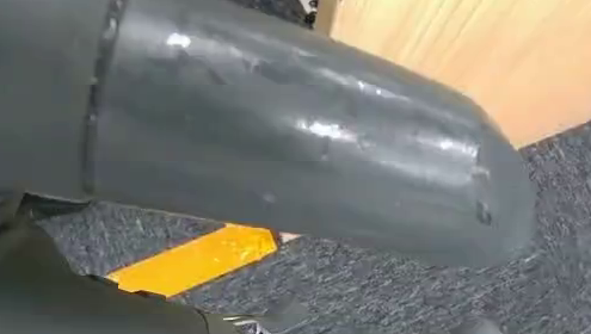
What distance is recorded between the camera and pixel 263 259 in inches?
28.21

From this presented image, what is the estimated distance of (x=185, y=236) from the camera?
721 mm

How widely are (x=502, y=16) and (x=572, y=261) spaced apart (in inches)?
24.09

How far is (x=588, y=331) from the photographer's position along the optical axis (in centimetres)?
71.6

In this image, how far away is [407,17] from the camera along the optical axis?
238mm

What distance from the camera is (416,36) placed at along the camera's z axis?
260 mm

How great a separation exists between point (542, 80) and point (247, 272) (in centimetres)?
44.9

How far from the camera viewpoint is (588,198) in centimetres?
77.9

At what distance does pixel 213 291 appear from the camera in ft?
2.294

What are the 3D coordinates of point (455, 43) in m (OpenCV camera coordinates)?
(0.091, -0.070, 0.288)

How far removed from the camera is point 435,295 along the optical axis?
0.721 m

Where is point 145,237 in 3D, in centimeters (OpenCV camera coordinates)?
(-19.7, 9.6, 71.7)

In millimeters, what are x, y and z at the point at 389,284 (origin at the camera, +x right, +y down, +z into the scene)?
(136, 169, 720)

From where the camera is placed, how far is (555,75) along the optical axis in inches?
17.31
